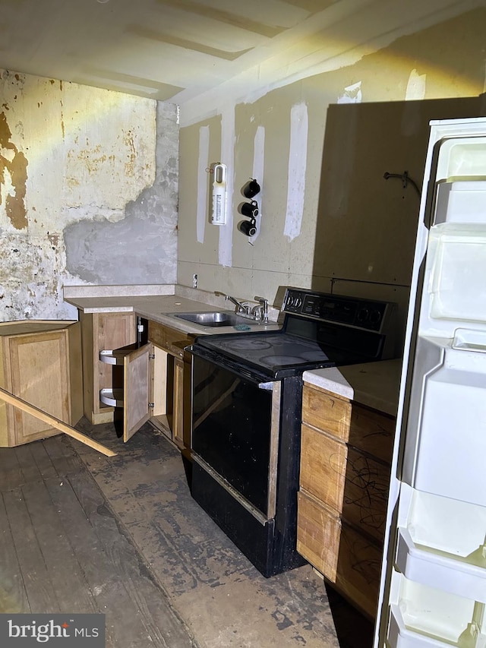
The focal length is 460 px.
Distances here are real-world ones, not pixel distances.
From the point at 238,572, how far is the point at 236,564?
0.16 ft

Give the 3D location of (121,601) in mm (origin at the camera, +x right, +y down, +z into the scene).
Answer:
(-458, 1041, 1724)

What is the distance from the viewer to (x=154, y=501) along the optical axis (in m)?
2.41

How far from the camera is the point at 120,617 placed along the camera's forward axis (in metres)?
1.65

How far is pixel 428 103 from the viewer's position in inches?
73.4

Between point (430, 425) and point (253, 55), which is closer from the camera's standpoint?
point (430, 425)

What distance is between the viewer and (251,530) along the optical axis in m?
1.91

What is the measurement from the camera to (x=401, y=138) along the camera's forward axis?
1993 millimetres

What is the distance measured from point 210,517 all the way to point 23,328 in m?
1.83

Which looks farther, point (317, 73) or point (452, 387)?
point (317, 73)

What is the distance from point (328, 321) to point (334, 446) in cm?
76

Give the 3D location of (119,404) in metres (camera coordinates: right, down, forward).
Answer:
(-0.86, 0.56, 3.21)

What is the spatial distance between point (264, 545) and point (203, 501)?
0.55 m

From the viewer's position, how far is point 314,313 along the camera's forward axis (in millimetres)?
2320

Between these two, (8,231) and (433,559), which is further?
(8,231)

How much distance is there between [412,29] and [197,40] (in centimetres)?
120

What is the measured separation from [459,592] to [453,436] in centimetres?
36

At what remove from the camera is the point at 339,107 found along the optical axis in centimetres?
229

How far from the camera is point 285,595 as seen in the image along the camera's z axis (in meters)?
1.79

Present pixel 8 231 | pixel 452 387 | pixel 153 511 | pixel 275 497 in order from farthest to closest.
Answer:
pixel 8 231, pixel 153 511, pixel 275 497, pixel 452 387

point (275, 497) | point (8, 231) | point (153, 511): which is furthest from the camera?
point (8, 231)

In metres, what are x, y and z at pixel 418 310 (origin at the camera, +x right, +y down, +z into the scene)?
(0.42, -0.03, 1.08)

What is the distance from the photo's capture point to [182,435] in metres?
2.86
